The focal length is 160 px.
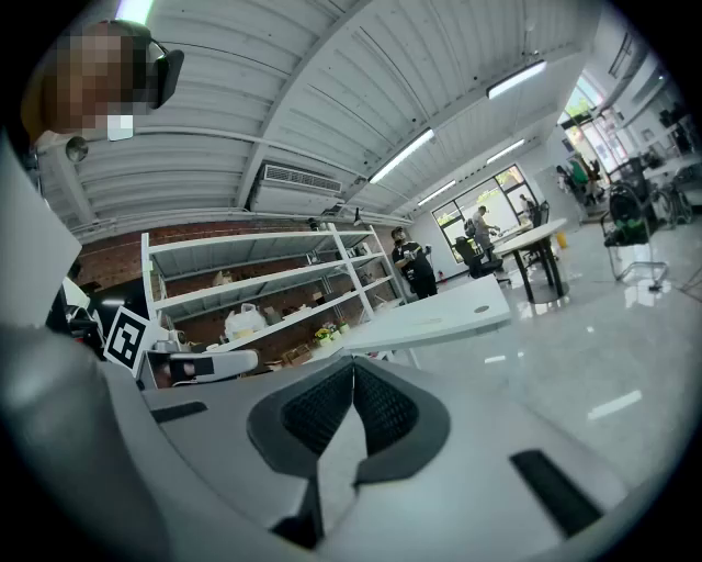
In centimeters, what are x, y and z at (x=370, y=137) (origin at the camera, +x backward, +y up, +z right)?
(-201.2, 205.3, 26.0)

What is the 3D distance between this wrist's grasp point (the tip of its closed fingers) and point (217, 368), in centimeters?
15.2

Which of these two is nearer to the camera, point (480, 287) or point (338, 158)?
point (480, 287)

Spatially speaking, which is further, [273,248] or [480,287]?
[273,248]

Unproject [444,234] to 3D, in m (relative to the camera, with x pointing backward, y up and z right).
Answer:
(-5.385, 1.535, 3.290)

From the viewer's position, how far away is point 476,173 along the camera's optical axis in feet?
13.288

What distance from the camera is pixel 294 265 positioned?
7.626 ft

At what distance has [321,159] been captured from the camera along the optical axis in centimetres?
195.0

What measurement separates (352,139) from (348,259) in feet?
5.664

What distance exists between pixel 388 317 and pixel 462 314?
1.991 ft

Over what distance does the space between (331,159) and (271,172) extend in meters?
0.997

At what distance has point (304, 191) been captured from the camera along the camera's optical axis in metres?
2.224

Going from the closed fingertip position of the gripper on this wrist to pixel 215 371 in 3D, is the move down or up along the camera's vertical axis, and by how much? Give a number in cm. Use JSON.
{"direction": "down", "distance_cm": 4.9}

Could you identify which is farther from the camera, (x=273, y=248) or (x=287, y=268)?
(x=287, y=268)

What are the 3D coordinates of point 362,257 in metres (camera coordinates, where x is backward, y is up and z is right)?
(-2.415, 0.293, 0.147)

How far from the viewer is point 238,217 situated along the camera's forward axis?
194.9 centimetres

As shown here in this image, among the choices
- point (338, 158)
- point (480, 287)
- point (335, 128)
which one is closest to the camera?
point (480, 287)

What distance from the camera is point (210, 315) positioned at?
1413 millimetres

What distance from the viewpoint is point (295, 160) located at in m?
1.960

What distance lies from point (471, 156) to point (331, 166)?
3.322m

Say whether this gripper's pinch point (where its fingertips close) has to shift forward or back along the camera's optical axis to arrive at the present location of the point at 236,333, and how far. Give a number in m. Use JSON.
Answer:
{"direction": "forward", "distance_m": 0.961}

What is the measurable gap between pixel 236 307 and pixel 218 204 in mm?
1594

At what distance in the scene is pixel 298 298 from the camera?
2.217 meters

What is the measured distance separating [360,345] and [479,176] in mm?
6226

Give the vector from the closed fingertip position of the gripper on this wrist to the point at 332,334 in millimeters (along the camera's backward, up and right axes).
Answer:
(-1762, -610, -221)

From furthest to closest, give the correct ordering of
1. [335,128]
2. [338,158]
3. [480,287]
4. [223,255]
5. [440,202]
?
[440,202] → [338,158] → [335,128] → [223,255] → [480,287]

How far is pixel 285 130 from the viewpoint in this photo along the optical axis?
1.447 m
